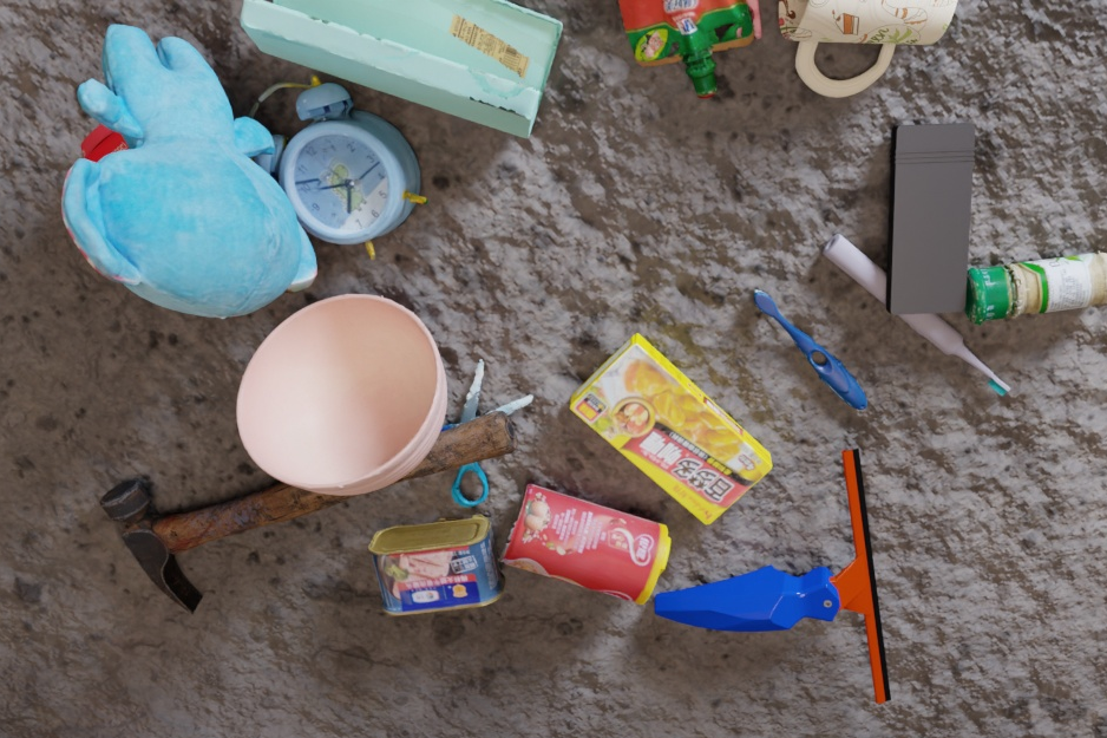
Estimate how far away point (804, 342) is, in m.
0.82
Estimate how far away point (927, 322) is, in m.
0.81
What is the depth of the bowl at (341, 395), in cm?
78.5
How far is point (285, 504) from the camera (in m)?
0.84
